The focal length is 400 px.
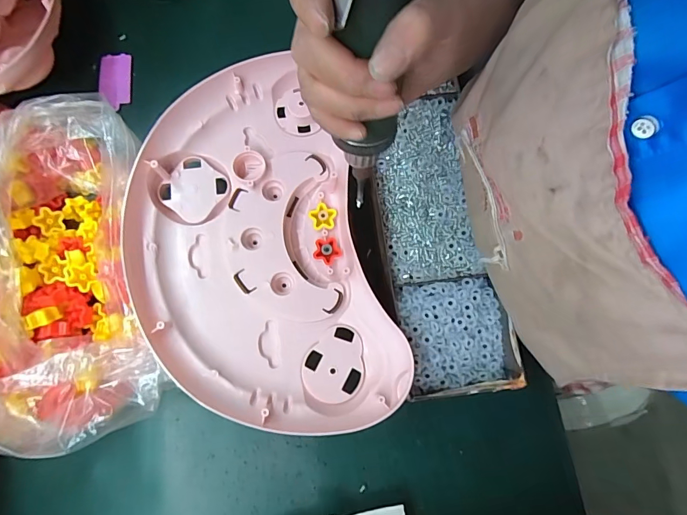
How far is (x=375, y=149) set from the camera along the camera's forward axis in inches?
9.68

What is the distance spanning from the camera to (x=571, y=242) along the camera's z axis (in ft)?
0.70

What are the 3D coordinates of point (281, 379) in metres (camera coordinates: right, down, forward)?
(-0.054, 0.106, 0.345)

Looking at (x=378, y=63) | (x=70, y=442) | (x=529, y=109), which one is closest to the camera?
(x=378, y=63)

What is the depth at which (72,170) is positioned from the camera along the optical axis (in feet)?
1.26

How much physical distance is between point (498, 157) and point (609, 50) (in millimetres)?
75

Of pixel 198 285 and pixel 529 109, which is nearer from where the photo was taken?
pixel 529 109

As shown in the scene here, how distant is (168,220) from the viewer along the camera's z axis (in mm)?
359

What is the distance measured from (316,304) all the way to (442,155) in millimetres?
192

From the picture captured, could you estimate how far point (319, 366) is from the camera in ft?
1.14

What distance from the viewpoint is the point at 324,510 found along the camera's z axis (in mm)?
359

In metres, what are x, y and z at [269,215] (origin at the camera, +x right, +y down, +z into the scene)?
(-0.070, -0.040, 0.368)

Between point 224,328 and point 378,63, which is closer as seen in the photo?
point 378,63

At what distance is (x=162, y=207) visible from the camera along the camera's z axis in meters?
0.36

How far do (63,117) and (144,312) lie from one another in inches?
7.86

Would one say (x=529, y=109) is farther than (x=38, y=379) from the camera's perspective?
No

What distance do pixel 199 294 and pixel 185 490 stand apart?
0.18 metres

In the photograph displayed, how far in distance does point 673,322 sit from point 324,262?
25.4cm

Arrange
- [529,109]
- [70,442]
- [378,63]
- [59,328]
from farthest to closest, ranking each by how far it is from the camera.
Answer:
[59,328] → [70,442] → [529,109] → [378,63]

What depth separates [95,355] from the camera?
0.32 metres

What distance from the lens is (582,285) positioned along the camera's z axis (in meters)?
0.22

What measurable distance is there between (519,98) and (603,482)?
4.169 feet

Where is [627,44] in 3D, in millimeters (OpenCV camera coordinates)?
(129, -98, 185)
